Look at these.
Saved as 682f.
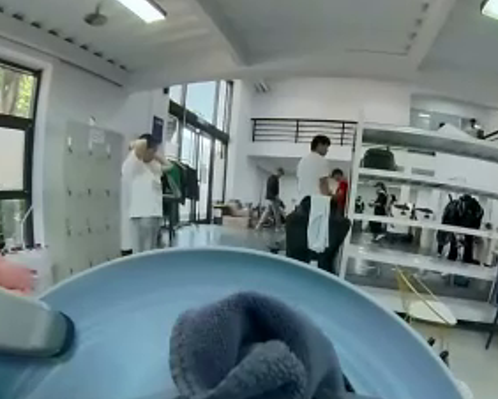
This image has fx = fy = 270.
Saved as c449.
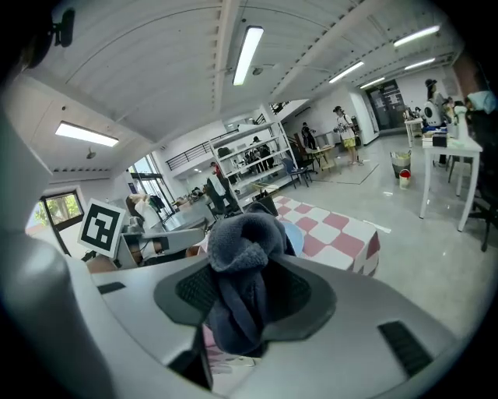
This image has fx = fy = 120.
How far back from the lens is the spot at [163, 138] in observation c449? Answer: Around 267 centimetres.
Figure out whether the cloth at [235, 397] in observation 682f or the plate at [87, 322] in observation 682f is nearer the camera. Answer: The cloth.
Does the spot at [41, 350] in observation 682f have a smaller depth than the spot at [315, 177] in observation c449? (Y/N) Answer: Y.
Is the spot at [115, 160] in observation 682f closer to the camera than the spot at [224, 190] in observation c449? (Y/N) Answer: N.
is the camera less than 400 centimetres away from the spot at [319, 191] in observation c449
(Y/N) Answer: Y.
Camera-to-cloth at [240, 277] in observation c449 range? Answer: Around 8 centimetres.
